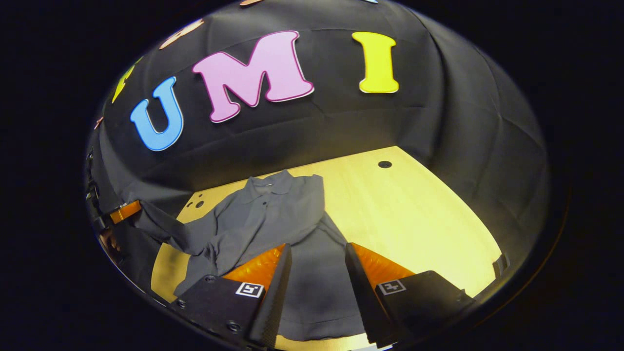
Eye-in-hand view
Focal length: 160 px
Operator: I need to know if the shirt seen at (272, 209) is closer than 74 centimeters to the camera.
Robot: Yes
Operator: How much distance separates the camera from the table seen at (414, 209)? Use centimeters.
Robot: 31.7 centimeters
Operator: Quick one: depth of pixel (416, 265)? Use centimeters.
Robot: 20.0 centimeters
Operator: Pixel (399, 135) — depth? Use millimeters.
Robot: 595 millimeters
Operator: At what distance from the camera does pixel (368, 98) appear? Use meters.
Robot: 0.460 meters
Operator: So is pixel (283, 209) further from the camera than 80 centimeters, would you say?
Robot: No
